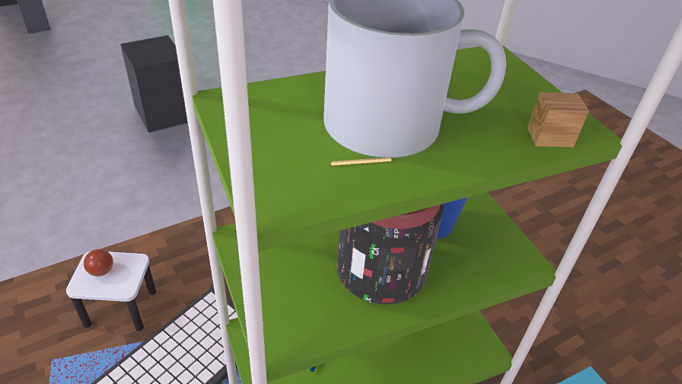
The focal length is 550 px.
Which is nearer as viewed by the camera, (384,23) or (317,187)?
(317,187)

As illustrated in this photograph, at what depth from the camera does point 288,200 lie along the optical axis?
0.35m

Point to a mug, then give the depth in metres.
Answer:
(397, 72), 0.347 metres

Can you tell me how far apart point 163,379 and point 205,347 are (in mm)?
71

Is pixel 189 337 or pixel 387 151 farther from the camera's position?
pixel 189 337

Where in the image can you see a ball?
(98,262)

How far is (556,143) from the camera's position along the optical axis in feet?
1.35

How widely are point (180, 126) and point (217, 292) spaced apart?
1945 millimetres

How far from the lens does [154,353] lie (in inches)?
31.08

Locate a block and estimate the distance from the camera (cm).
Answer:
[557,119], 39.8 cm

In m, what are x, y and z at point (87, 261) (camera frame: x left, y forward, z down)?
(0.360, 0.778, 0.099)

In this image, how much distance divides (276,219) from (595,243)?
0.86 metres

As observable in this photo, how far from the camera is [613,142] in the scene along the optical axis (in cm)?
42.4

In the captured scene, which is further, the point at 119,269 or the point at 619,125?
the point at 619,125

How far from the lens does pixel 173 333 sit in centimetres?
81.5

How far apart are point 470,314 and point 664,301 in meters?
0.47

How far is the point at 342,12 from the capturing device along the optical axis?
39.2 centimetres

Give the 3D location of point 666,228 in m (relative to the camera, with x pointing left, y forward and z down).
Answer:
(-0.635, 1.070, 0.071)

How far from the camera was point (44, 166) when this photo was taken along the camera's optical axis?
85.81 inches

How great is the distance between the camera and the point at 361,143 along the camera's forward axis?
0.39 metres
